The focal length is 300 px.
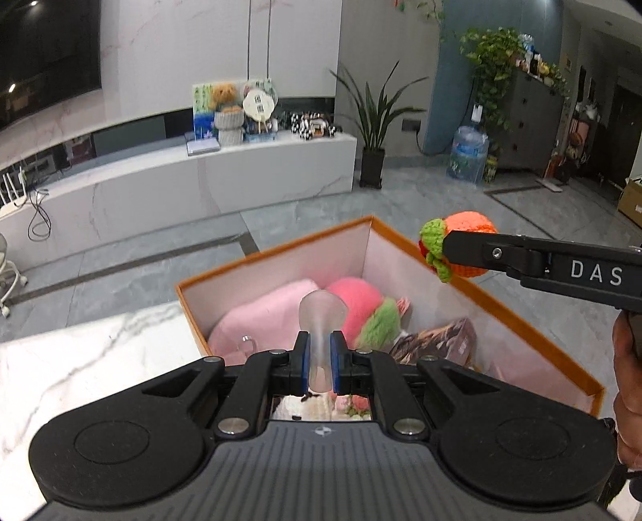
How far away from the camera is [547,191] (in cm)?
215.2

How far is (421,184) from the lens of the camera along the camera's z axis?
1805 millimetres

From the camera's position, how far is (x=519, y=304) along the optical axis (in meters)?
0.978

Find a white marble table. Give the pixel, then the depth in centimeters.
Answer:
[80,361], 26.2 centimeters

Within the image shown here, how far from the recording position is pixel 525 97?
1668 millimetres

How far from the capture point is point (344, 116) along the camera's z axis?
1602mm

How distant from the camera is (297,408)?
20.8cm

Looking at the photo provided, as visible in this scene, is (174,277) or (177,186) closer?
(174,277)

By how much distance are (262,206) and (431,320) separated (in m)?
1.253

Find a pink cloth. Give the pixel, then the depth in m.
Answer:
(265, 317), 0.254 m

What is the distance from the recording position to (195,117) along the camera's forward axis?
1.222 metres

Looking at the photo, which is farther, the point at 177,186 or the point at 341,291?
the point at 177,186

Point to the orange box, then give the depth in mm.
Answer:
[277,251], 264 mm

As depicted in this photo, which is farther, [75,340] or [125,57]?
[125,57]

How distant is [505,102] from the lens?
1683 millimetres

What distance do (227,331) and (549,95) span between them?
306.0cm

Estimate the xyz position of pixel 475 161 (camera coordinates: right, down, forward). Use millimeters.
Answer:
(1050, -739, 1781)

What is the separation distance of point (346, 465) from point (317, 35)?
5.646 feet

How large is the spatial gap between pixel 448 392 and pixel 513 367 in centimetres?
21.6

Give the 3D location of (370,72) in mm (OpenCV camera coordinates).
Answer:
(285, -1156, 1481)
